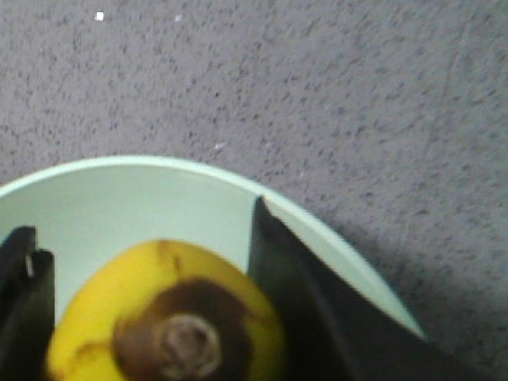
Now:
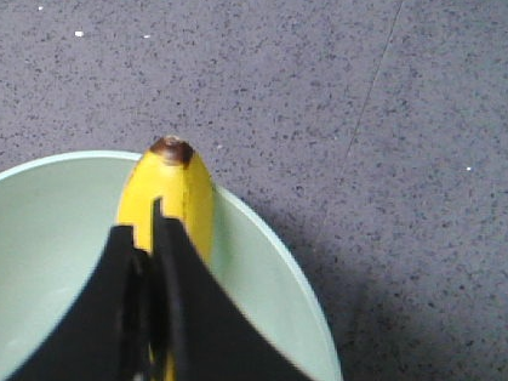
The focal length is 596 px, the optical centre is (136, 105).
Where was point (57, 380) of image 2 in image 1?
on the gripper
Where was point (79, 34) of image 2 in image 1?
[99, 17]
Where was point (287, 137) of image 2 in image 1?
[351, 134]
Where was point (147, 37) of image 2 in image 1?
[178, 18]
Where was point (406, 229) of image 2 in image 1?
[507, 247]
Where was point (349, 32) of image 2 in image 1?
[419, 10]
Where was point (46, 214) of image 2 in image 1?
[69, 229]
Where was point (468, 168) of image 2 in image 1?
out of view
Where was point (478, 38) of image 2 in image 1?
out of view
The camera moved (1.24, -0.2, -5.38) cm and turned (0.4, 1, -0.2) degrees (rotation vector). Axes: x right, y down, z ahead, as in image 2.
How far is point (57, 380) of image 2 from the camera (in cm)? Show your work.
Same point in image 1: it moves with the camera, so can't triangulate
Depth by eye: about 6.6 cm
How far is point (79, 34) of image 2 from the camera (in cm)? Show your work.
Same point in image 1: (99, 17)
Lens distortion: small
Corrected for the turn = (99, 17) rotated by (-0.4, -1, 0.2) degrees = (89, 21)
Shift in y = 21 - 34 = -13 px
Pixels from centre = 21 - 105 = -84 px
Depth = (focal length * move down - pixels from centre * move ahead) / shift = (596 * (-0.2) - (-84) * (-5.38)) / (-13) = (-119.2 - 451.92) / (-13) = -571.12 / (-13) = 43.9 cm
